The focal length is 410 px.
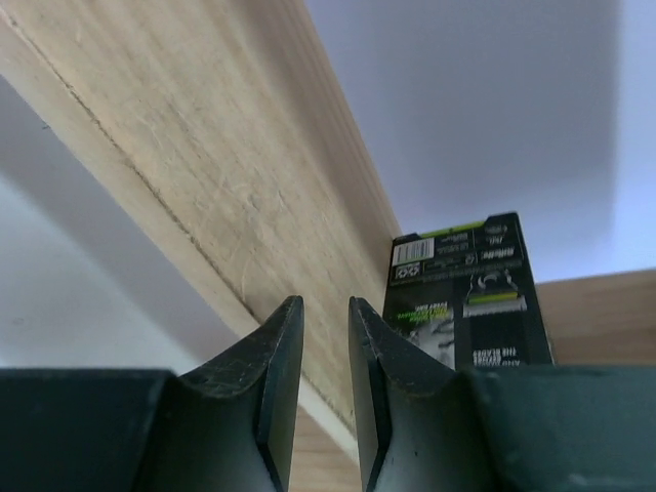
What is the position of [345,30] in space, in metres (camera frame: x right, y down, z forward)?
(0.016, -0.167, 0.313)

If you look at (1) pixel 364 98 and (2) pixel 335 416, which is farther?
(1) pixel 364 98

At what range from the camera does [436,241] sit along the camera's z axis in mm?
304

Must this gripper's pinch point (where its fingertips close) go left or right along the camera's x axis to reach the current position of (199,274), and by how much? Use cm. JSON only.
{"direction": "left", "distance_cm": 3.9}

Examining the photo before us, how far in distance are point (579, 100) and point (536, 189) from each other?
8.7 cm

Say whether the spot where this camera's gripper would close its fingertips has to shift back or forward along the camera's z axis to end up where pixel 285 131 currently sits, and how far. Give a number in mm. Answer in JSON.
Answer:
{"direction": "forward", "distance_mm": 45}

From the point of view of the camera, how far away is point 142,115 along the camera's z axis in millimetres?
115

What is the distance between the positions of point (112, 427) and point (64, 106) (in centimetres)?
9.6

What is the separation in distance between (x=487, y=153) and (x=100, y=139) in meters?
0.34

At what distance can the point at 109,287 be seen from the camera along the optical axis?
327mm

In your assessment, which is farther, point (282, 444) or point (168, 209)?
point (168, 209)

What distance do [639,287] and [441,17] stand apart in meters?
0.27

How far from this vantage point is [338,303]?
0.692 feet

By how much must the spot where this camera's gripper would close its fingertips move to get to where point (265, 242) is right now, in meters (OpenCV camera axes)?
(-0.021, -0.020, 0.010)

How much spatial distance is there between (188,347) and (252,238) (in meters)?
0.28

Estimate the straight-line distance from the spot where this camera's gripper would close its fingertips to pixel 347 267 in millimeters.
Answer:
85

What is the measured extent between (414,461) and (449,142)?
13.92 inches

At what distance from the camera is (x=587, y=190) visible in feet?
1.22

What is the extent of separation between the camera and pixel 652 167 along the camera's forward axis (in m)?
0.35

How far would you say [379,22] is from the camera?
306mm

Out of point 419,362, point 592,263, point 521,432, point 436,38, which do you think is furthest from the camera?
point 592,263

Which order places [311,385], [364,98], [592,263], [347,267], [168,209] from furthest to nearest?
[592,263], [364,98], [347,267], [311,385], [168,209]

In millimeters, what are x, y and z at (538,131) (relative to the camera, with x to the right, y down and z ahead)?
(182, -97, 343)

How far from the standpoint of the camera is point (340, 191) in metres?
0.24

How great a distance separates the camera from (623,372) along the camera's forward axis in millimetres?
33

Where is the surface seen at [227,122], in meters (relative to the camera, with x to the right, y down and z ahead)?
(-0.037, -0.046, 0.151)
